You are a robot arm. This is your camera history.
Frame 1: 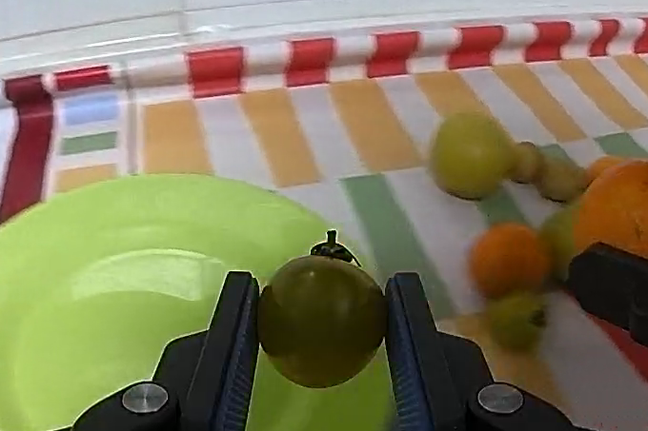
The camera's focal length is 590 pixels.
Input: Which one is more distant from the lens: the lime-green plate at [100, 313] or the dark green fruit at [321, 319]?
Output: I think the lime-green plate.
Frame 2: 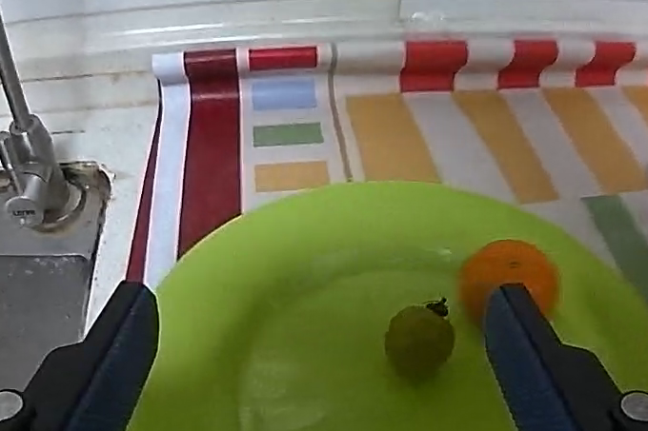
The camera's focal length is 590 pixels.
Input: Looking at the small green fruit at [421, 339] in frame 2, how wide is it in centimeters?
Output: I'd say 2.8 cm.
